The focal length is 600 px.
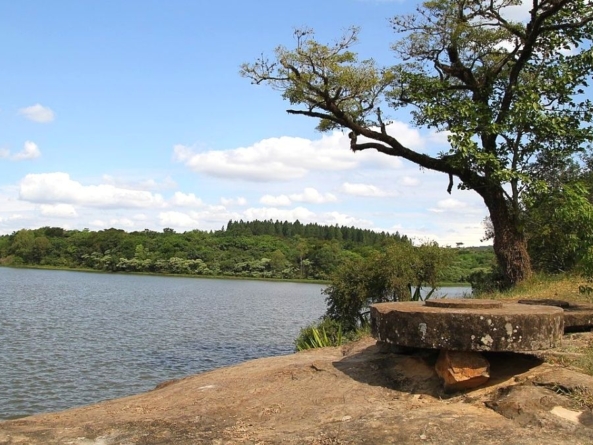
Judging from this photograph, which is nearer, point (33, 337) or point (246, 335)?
point (33, 337)

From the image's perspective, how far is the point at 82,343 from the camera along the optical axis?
1012 inches

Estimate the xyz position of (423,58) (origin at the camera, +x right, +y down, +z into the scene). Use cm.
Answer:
(447, -579, 2158)

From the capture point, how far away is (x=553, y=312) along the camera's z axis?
9000 millimetres

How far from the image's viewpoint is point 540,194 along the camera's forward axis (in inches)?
744

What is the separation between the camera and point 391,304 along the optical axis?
10.5 metres

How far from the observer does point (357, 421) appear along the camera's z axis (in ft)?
25.6

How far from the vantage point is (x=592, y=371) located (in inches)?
345

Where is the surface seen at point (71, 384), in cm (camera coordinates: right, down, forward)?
(-683, 492, 1796)

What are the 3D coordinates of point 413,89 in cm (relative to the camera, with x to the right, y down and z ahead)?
(392, -447, 2051)

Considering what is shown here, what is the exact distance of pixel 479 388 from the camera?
869 centimetres

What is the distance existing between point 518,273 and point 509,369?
38.2ft

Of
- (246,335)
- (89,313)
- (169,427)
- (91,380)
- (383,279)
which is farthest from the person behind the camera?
(89,313)

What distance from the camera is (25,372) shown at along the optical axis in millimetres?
19169

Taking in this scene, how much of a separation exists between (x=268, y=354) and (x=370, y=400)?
650 inches

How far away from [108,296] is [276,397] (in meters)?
50.0

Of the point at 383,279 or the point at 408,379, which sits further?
the point at 383,279

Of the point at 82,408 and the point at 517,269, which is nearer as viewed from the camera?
the point at 82,408

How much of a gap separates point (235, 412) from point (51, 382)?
1178cm

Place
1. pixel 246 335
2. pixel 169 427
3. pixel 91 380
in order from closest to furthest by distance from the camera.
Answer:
1. pixel 169 427
2. pixel 91 380
3. pixel 246 335

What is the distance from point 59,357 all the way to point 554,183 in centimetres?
1978

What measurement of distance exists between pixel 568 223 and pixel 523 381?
6645 millimetres

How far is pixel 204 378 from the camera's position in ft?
40.3
